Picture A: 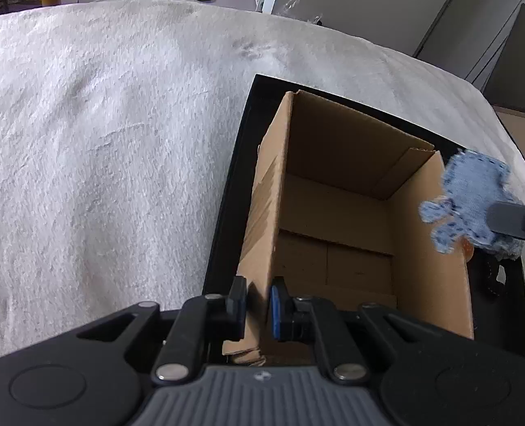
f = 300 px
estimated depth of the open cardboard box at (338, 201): 28.2cm
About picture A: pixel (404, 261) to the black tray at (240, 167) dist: 17.7cm
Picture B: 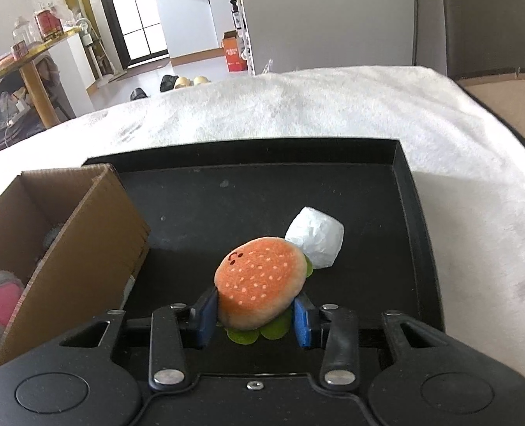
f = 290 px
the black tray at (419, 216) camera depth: 21.0cm
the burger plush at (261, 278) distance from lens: 12.0cm
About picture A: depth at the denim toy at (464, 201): 16.0cm
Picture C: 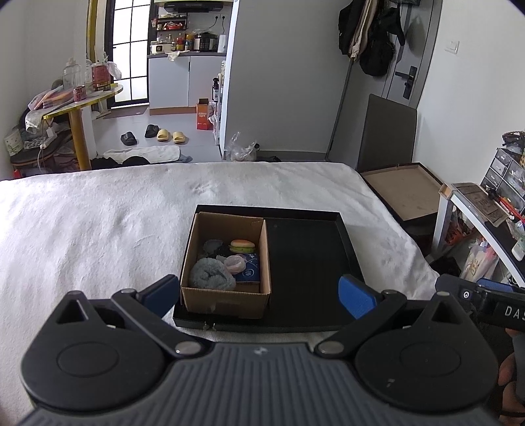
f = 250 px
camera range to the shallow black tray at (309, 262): 57.6cm
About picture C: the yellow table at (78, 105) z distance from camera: 73.5cm
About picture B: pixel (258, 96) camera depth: 49.2cm
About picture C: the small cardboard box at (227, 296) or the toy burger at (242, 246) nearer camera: the small cardboard box
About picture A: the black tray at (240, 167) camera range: 28.9cm
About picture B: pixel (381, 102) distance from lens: 42.0cm
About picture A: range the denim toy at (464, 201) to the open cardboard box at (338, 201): 13.4cm
